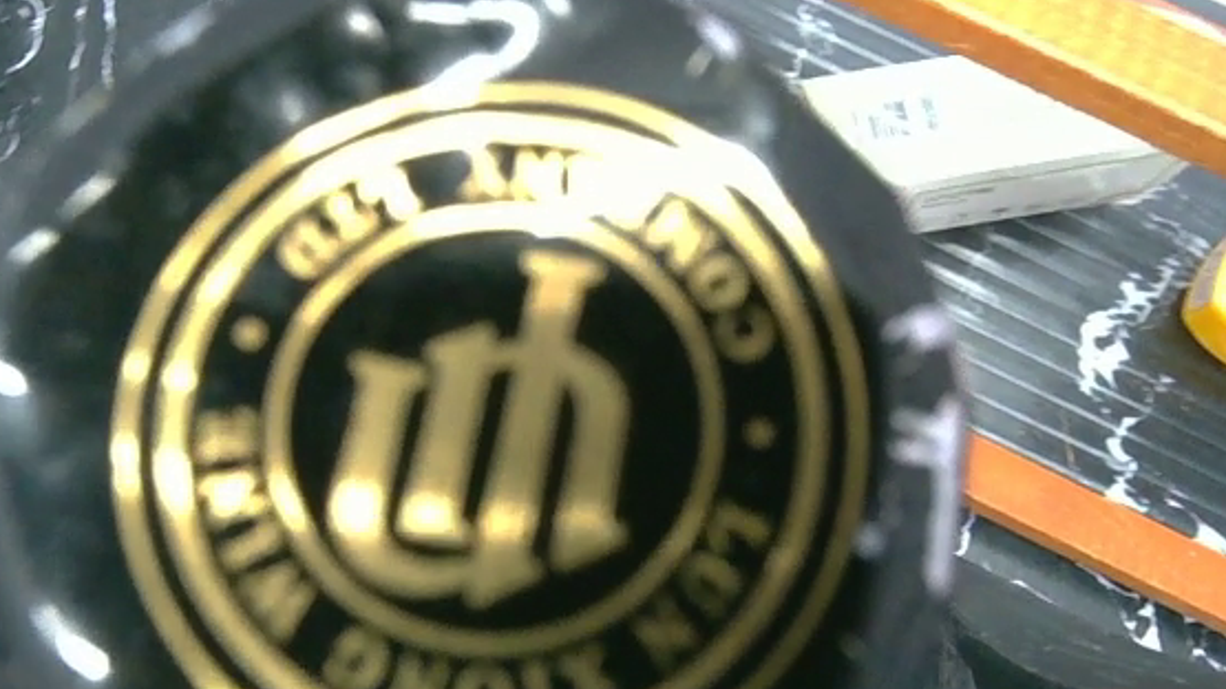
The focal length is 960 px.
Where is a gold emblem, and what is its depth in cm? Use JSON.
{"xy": [493, 400], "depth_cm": 6.2}
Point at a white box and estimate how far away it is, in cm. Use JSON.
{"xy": [988, 153], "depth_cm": 24.8}
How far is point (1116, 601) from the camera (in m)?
0.295
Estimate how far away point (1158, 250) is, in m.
0.317
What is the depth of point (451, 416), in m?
0.061
